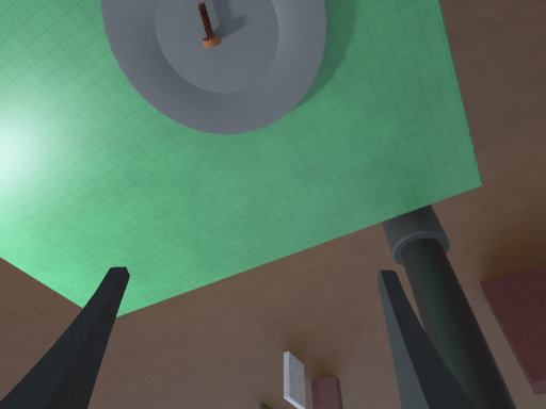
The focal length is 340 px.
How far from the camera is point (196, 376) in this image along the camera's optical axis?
257.6 centimetres

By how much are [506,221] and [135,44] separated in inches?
64.18

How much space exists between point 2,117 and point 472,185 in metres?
0.635

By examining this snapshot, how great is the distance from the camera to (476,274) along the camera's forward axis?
1730 mm

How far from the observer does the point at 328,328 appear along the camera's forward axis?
2.095 m

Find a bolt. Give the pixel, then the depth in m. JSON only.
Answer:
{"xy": [208, 29], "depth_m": 0.349}

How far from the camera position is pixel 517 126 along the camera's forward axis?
1201 mm

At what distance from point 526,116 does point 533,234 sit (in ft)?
2.112

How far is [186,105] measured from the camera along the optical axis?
0.409 meters

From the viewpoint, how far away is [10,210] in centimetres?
54.1

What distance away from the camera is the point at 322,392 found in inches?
97.34

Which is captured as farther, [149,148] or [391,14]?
[149,148]

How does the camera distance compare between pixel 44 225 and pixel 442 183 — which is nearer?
pixel 442 183

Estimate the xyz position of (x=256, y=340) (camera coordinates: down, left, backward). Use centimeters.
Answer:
(87.1, 10.6, -220.7)

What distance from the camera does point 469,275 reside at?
1736 millimetres

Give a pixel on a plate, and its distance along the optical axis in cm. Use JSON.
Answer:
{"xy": [226, 74], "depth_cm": 39.1}

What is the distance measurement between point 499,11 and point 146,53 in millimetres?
1054

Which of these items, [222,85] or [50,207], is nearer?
[222,85]

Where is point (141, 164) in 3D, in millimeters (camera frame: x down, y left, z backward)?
(-56, 183, -479)
